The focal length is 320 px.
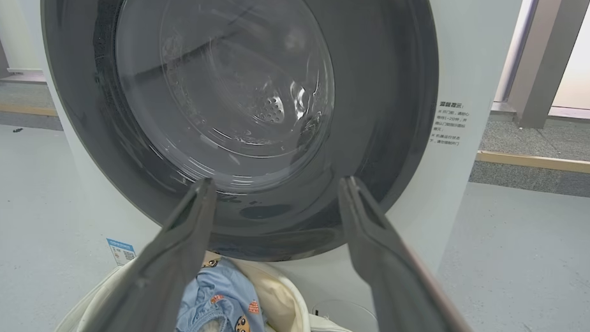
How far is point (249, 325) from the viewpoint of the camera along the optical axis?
1.498ft

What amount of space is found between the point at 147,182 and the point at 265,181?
188 mm

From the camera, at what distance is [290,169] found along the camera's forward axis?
434 millimetres

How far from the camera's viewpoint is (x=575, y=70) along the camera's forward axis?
1169 mm

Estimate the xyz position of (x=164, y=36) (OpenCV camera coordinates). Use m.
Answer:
(-0.182, -0.179, 0.414)

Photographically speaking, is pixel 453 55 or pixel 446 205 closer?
pixel 453 55

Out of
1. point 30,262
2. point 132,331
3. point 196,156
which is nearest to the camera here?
point 132,331

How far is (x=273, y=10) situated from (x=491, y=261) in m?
0.796

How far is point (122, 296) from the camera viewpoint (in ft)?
0.216

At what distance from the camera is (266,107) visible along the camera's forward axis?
0.441 metres

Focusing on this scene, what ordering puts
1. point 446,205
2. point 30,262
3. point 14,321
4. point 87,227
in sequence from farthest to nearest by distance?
1. point 87,227
2. point 30,262
3. point 14,321
4. point 446,205

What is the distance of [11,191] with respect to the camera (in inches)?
41.09

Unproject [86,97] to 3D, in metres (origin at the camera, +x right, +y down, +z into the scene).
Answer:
(-0.304, -0.099, 0.433)

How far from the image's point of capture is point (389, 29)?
0.938ft

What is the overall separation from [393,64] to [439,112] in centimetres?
8.5

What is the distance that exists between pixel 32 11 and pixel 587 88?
1.679 metres

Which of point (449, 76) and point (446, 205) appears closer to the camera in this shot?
point (449, 76)

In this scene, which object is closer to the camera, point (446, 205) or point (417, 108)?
point (417, 108)

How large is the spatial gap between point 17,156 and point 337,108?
1.548 meters

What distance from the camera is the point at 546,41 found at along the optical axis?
1052 mm

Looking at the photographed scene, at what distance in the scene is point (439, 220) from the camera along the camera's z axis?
1.355ft

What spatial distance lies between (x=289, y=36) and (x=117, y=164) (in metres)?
0.333

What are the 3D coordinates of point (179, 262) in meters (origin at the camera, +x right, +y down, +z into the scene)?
(-0.029, 0.024, 0.079)
